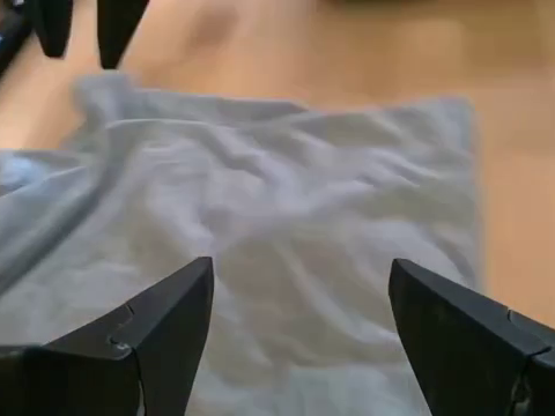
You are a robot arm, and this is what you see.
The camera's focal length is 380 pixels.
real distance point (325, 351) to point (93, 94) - 0.306 metres
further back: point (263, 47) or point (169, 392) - point (263, 47)
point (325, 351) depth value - 0.179 metres
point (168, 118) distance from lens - 0.288 metres
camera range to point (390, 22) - 0.295 metres
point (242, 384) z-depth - 0.179 metres
